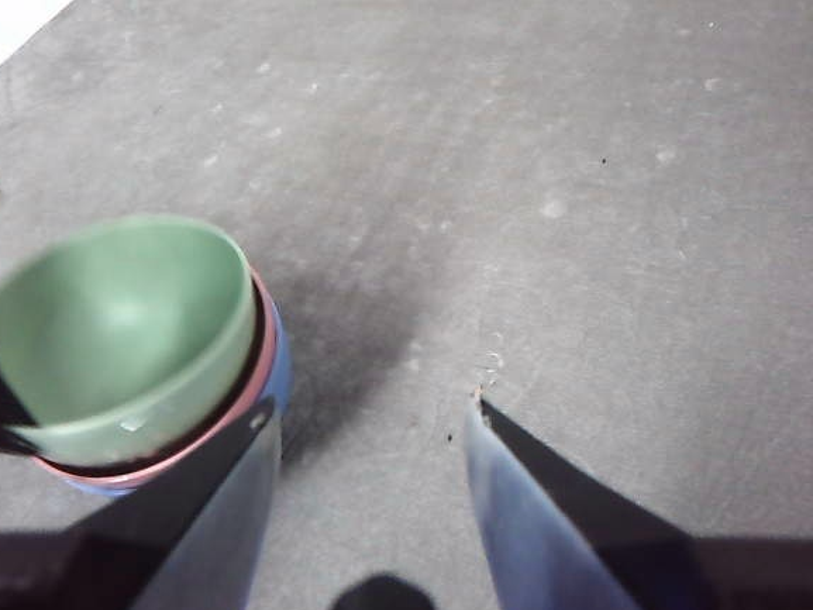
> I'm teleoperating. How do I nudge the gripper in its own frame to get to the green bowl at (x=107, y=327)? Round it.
16 cm to the left, 9 cm down, 23 cm forward
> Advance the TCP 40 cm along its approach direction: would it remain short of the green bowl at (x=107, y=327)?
nope
